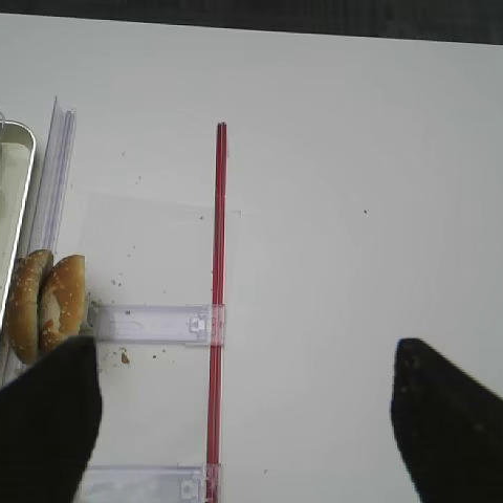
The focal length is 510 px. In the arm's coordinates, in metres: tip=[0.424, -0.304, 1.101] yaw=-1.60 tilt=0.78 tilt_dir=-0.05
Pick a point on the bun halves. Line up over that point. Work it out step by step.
Bun halves: at (45, 304)
Spot straight below the gripper: (231, 434)
Gap right in the picture ≈ -0.145 m
Gap up in the picture ≈ 0.089 m
Picture right, in the arm's axes = (cos(yaw), sin(yaw)) = (cos(-1.60), sin(-1.60)) = (-0.029, -1.000)
Picture up, in the arm's axes = (-sin(yaw), cos(yaw)) = (1.000, -0.029)
Move = gap right * picture right + gap up * picture up = -0.145 * (-0.029, -1.000) + 0.089 * (1.000, -0.029) = (0.093, 0.142) m
Goal = tip + move = (0.424, -0.304) + (0.093, 0.142) = (0.517, -0.162) m
Length of the move = sqrt(0.093^2 + 0.142^2) = 0.170 m
Lined up to begin with (within 0.02 m)? 0.170 >= 0.02, so no
